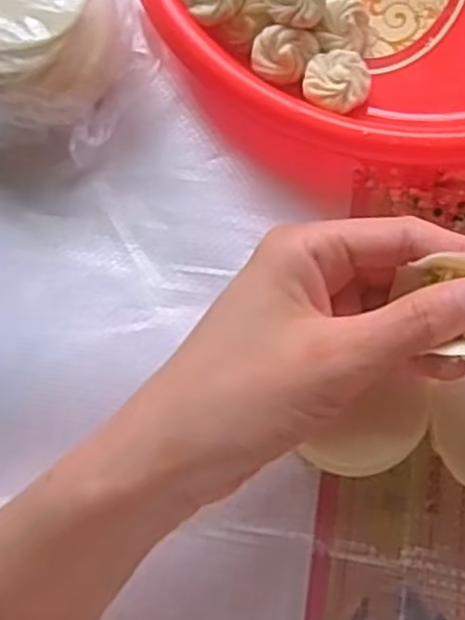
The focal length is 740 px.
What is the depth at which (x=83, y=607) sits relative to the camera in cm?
27.8

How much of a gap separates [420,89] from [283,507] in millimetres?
198

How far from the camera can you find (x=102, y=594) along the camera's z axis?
279mm

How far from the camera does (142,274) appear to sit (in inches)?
13.55

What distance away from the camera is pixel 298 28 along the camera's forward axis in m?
0.325

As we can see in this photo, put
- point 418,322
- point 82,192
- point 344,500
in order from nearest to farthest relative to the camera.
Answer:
1. point 418,322
2. point 344,500
3. point 82,192

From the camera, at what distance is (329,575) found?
31.2cm

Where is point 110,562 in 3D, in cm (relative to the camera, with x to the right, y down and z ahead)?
(-3.8, 8.0, 26.6)

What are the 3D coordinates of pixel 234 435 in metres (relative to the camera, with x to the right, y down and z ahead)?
(0.002, 0.037, 0.239)

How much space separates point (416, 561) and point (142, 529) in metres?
0.116

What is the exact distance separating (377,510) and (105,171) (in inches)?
7.73

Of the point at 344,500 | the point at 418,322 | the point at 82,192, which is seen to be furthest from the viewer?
the point at 82,192

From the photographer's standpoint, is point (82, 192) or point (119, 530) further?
point (82, 192)

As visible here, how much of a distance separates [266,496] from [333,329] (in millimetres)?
107

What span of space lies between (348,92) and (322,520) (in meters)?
0.185

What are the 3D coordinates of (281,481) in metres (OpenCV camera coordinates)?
(0.022, 0.068, 0.318)

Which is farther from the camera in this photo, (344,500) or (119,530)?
(344,500)

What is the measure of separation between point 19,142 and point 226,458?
0.202m

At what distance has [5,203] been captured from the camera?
0.367 meters

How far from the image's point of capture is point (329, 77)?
1.069 feet

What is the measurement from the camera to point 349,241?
25.8 cm

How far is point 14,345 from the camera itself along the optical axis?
34.7cm
